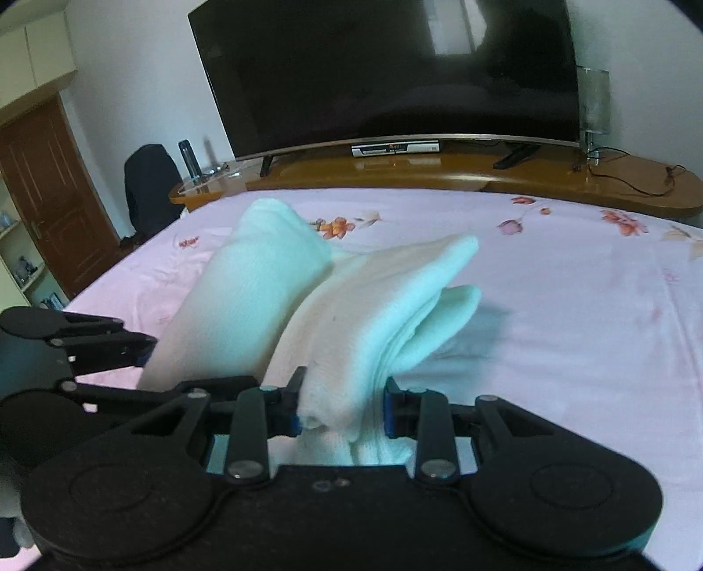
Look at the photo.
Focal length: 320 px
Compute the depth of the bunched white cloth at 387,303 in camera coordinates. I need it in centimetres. ~13.6 centimetres
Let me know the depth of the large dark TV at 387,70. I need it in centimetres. ~71.2 centimetres
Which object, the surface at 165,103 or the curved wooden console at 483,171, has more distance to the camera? The surface at 165,103
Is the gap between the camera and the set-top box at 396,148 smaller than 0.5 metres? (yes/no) No
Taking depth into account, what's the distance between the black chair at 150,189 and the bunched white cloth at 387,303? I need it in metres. ~2.188 metres
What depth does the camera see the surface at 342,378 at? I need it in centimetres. ~11.9 centimetres
